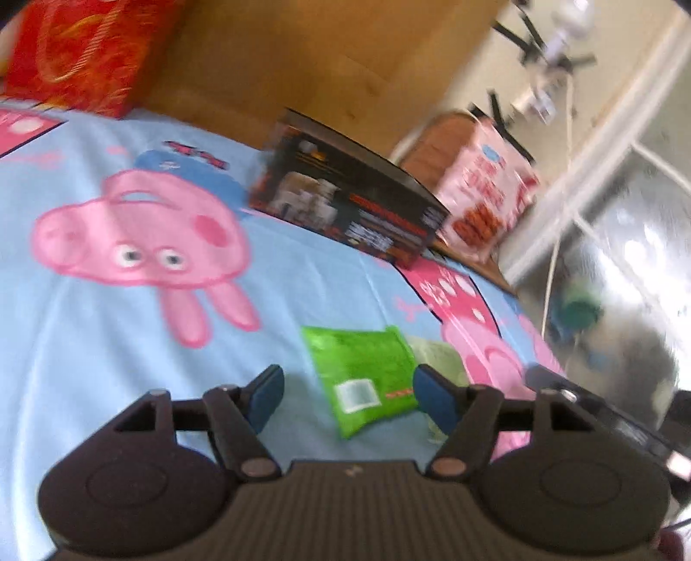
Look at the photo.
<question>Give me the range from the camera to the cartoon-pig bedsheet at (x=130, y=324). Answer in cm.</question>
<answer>12.5 centimetres</answer>
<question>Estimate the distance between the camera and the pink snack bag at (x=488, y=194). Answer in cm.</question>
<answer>47.8 centimetres</answer>
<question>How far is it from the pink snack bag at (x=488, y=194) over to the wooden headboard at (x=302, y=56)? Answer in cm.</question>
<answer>35.8 centimetres</answer>
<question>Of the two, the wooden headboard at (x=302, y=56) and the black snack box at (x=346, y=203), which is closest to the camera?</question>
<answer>the black snack box</answer>
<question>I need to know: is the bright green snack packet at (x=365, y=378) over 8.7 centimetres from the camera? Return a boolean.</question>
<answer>true</answer>
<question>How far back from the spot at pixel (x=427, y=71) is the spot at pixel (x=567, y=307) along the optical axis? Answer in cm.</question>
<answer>22.5 centimetres</answer>
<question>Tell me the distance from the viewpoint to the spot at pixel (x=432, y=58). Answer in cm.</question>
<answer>36.9 centimetres</answer>
